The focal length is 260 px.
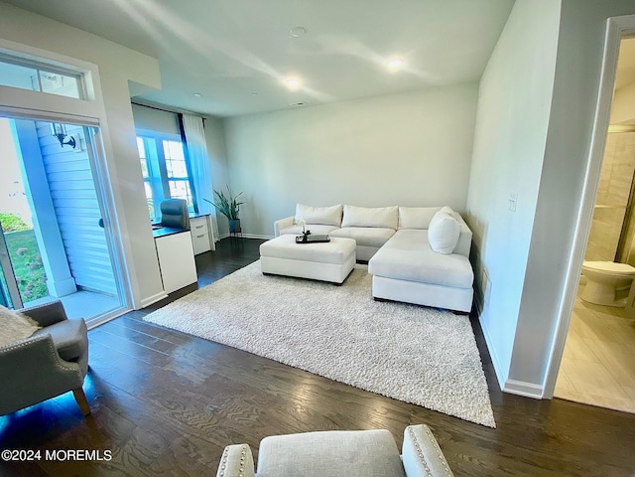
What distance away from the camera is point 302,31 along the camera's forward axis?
2246mm

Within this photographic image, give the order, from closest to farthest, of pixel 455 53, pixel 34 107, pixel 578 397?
pixel 578 397, pixel 34 107, pixel 455 53

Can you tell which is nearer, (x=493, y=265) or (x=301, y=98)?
(x=493, y=265)

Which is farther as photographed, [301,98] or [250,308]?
[301,98]

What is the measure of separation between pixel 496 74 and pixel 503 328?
236 centimetres

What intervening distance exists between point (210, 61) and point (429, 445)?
3.53 m

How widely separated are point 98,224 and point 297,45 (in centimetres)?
268

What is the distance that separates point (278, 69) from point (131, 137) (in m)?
1.76

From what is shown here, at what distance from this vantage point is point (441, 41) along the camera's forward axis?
2.48 meters

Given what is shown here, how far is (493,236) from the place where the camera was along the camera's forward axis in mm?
2246

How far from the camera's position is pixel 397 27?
2.21 meters

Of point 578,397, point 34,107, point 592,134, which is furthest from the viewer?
point 34,107

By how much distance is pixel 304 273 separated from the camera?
3352 mm

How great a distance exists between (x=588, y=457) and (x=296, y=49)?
354 centimetres

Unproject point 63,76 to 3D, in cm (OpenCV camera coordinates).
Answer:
(-219, -140, 223)

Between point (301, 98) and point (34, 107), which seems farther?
point (301, 98)

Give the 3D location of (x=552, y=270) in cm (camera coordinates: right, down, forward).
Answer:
(128, 18, 142)

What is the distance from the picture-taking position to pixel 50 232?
114 inches

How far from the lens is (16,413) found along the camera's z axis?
158 cm

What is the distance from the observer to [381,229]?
423 centimetres

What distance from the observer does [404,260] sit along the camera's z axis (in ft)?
8.52

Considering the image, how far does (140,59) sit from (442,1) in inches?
111

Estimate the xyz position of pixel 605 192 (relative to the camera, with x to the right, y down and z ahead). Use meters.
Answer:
(3.34, -0.53, 3.01)
